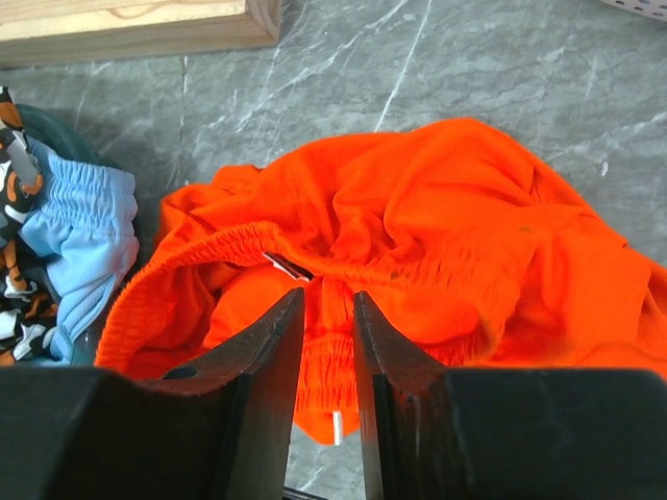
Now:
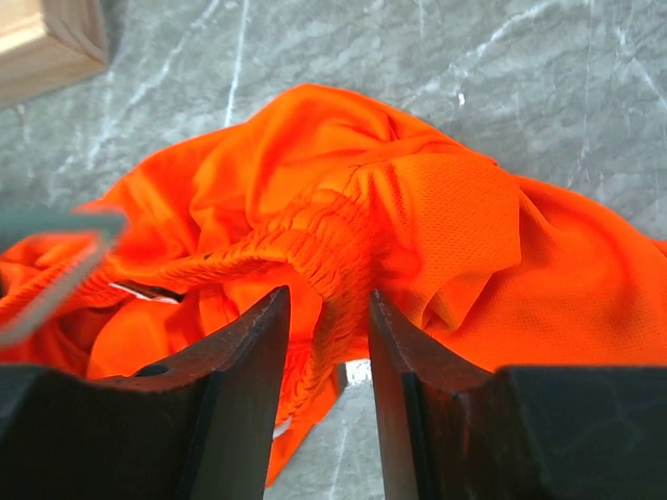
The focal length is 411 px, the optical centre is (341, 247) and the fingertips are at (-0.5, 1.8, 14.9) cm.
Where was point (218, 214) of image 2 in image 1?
[363, 216]
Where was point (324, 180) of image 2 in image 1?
[499, 239]
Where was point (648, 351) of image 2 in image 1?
out of view
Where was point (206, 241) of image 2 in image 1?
[347, 236]
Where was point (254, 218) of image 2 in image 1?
[391, 225]
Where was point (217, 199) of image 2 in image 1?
[358, 197]
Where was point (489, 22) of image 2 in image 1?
[655, 103]
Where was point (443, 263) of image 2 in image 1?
[579, 329]
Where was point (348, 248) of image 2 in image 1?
[512, 302]
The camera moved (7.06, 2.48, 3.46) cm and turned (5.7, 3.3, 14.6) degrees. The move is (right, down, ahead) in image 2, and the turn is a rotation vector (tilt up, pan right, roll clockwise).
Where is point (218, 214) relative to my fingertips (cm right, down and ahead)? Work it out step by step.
Same point in image 1: (363, 216)
Lens distortion: small
Without the rotation = (363, 216) rotated by (-5.7, -3.3, -14.6) degrees = (336, 255)
Parallax in x = 336 - 218 = 118 px
Pixels from centre = 336 - 341 = -5 px
Depth = (focal length × move right - pixels from centre × move ahead) / parallax = (411 × 7.06 - (-5) × 3.46) / 118 = (2901.66 - (-17.3)) / 118 = 2918.96 / 118 = 24.7 cm
Right of the camera = (x - centre x) × depth / focal length = (218 - 341) × 24.7 / 411 = -7.4 cm
Down from the camera = (y - centre y) × depth / focal length = (214 - 247) × 24.7 / 411 = -2.0 cm
Offset = (right, down, depth) - fingertips = (-7.4, -2.0, 24.7) - (-0.5, 1.8, 14.9) = (-6.9, -3.8, 9.8) cm
Is that point where the fingertips would close? no
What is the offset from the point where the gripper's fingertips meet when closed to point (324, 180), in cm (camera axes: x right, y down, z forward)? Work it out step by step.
Same point in image 1: (499, 239)
Lens distortion: small
Without the rotation = (499, 239) rotated by (-5.7, -3.3, -14.6) degrees = (471, 243)
Parallax in x = 471 - 324 = 147 px
Pixels from centre = 471 - 341 = 130 px
Depth = (focal length × move right - pixels from centre × move ahead) / parallax = (411 × 7.06 - 130 × 3.46) / 147 = (2901.66 - 449.8) / 147 = 2451.86 / 147 = 16.7 cm
Right of the camera = (x - centre x) × depth / focal length = (324 - 341) × 16.7 / 411 = -0.7 cm
Down from the camera = (y - centre y) × depth / focal length = (180 - 247) × 16.7 / 411 = -2.7 cm
Offset = (right, down, depth) - fingertips = (-0.7, -2.7, 16.7) - (-0.5, 1.8, 14.9) = (-0.2, -4.5, 1.8) cm
Is that point where the fingertips would close? no
